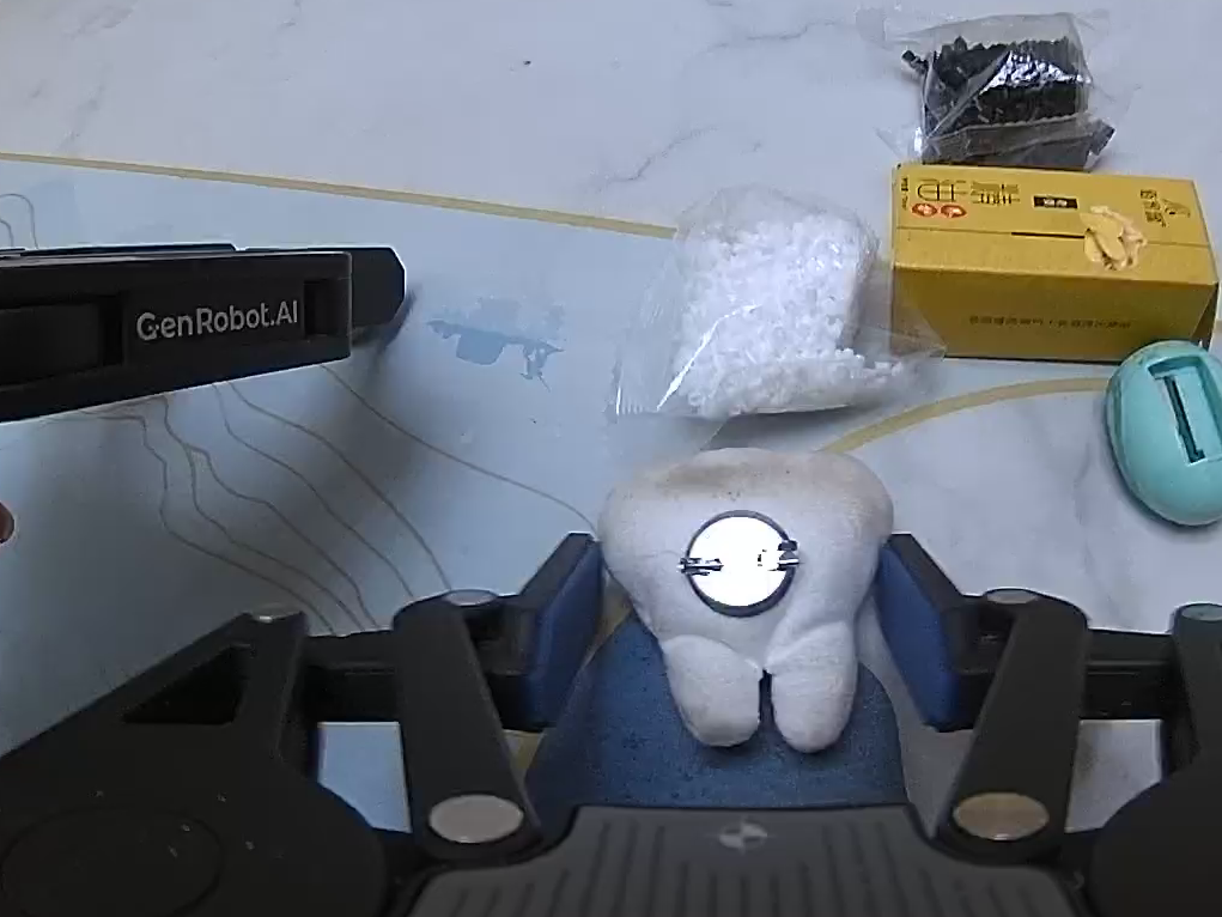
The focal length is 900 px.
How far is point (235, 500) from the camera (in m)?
0.191
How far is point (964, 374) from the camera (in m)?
0.195
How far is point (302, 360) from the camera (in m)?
0.140
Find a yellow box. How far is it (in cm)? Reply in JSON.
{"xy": [1017, 263], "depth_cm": 17.4}
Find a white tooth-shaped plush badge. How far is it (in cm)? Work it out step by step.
Position in the image: (724, 631)
Edges: (733, 744), (750, 449)
Size in pixels = sqrt((750 - 733)**2 + (744 - 449)**2) = 295 px
Actual size ~ 4.6 cm
Depth = focal length * actual size / size in pixels = 900 * 4.6 / 295 = 14.0 cm
